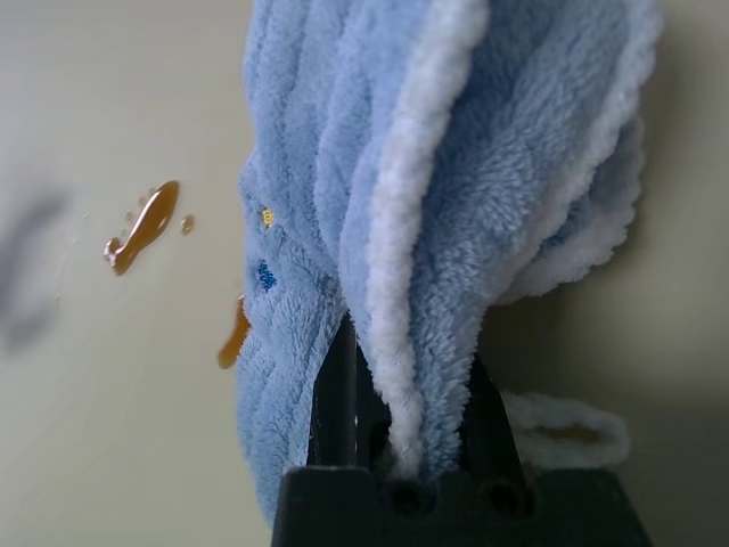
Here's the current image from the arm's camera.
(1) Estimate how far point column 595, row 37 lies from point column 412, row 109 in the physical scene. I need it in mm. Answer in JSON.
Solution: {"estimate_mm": 34}
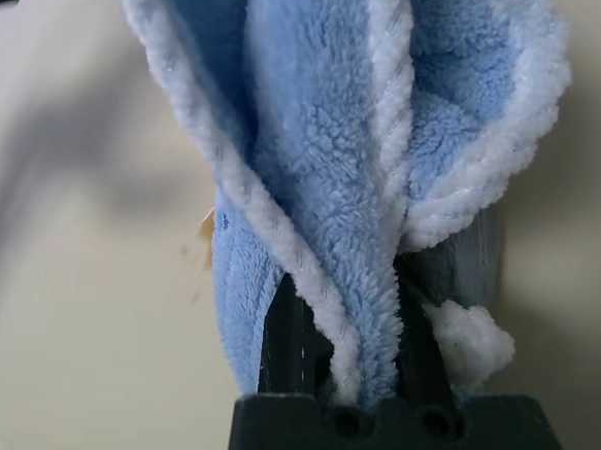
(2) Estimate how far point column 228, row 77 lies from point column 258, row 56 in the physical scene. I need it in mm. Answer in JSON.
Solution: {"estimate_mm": 7}
